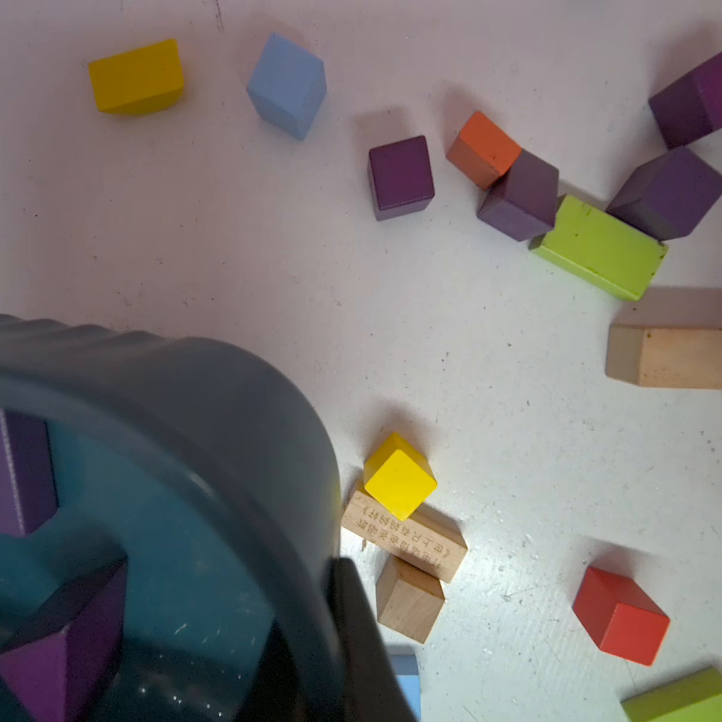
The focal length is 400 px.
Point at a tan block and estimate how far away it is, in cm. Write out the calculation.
Position in the image: (685, 357)
Endpoints: (686, 388), (688, 327)
Size in pixels = √((688 − 686)² + (388 − 327)²) = 61 px
Real size ≈ 2.9 cm
Distance = focal length × real size / size in pixels = 400 × 2.9 / 61 = 19.0 cm
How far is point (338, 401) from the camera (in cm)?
25.1
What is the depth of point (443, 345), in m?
0.24
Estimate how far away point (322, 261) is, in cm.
24.2
